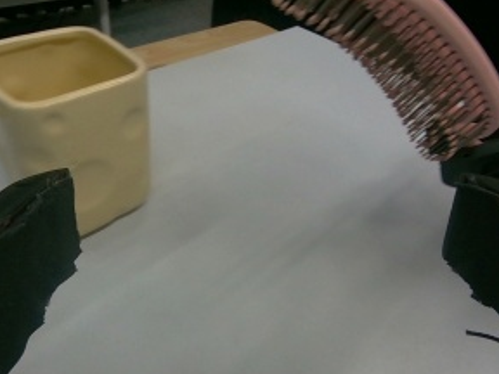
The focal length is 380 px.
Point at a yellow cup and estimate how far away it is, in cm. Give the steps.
Pixel: (58, 78)
Edges: (41, 32), (114, 219)
Span in the image = sqrt((114 - 41)^2 + (219 - 32)^2) = 201 px
Real span: about 13.0 cm
Depth = focal length * real span / span in the image = 380 * 13.0 / 201 = 24.6 cm
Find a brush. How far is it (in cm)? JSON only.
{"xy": [366, 6], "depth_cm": 14.3}
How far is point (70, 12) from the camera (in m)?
1.968
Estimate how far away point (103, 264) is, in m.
0.243
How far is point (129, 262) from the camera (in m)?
0.246
